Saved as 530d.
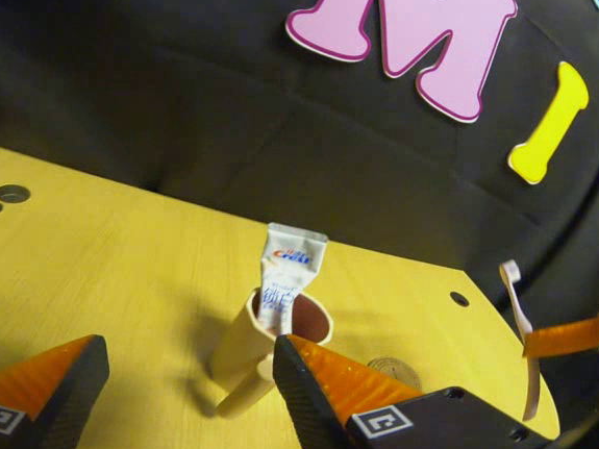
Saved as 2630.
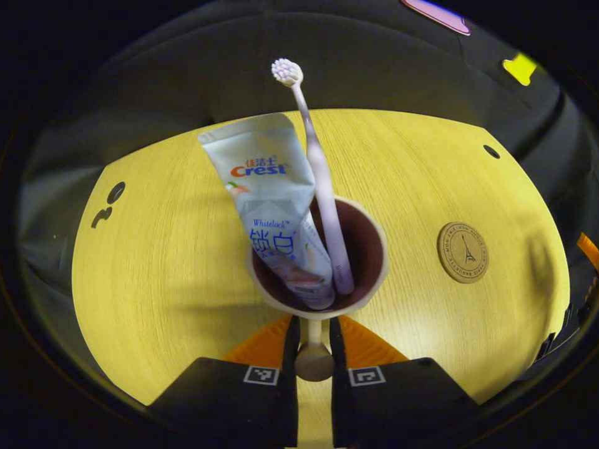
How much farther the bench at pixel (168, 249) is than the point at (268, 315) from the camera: 0.035 metres.
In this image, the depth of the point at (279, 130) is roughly 0.063 metres.
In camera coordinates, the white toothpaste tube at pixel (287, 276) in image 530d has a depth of 0.258 metres.
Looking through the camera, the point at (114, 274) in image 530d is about 0.319 metres away.
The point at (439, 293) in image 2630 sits 0.173 metres from the camera.
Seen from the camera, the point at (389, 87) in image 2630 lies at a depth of 0.252 metres.
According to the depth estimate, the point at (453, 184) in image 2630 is 0.242 metres from the camera.
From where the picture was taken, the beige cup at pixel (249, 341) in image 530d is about 0.232 metres away.
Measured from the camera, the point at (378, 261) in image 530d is 0.635 metres away.
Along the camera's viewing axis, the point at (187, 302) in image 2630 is 0.181 metres out.
